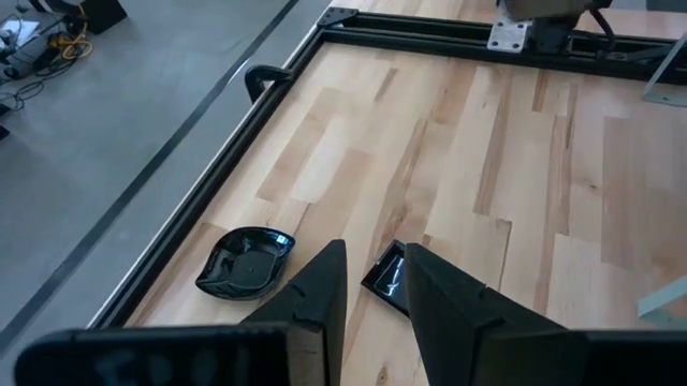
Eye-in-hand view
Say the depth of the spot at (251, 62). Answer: 83.3 in
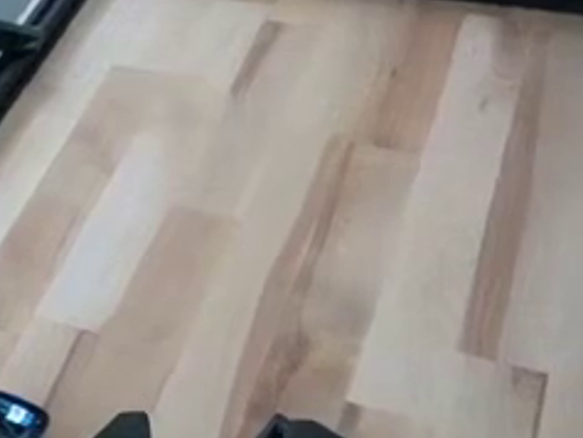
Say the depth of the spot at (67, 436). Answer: 14.9 in
